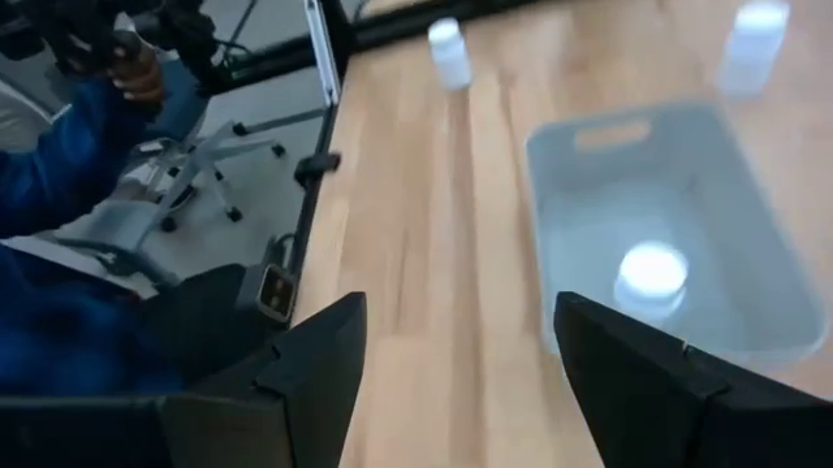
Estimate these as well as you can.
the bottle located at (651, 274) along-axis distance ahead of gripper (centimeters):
13
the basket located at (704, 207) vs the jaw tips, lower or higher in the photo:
higher
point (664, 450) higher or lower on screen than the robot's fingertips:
lower
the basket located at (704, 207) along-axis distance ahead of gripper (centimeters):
23
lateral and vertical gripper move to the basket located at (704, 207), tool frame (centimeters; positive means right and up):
[22, -4]
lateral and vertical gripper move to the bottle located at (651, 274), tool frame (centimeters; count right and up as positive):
[13, -5]
